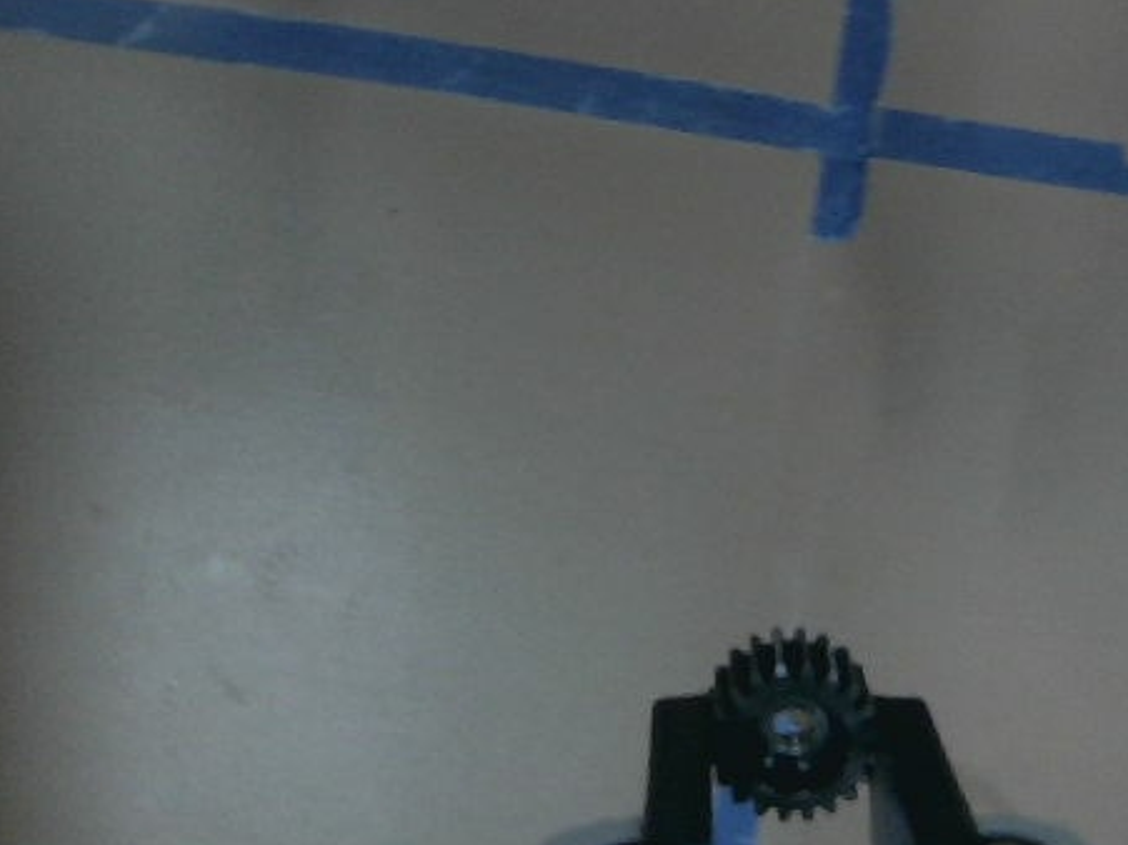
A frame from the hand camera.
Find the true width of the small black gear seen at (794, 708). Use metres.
0.020 metres wide.
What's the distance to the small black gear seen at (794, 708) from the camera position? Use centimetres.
Its depth is about 15.1 centimetres.
